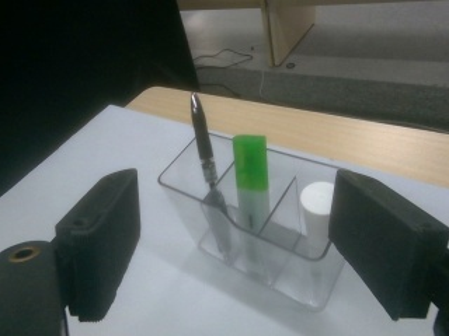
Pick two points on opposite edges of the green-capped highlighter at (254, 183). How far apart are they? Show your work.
Actual size ≈ 2.2 cm
Edges: (238, 184), (267, 183)
Size in the image = √((267 - 238)² + (184 - 183)²) = 29 px
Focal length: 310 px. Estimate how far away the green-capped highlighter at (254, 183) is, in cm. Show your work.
Distance = focal length · actual size / size in the image = 310 · 2.2 / 29 = 23.5 cm
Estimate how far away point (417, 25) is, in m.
1.685
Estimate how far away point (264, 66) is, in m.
1.781
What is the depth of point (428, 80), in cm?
136.0
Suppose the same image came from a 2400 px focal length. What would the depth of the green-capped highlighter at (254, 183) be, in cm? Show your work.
Distance = focal length · actual size / size in the image = 2400 · 2.2 / 29 = 182.1 cm
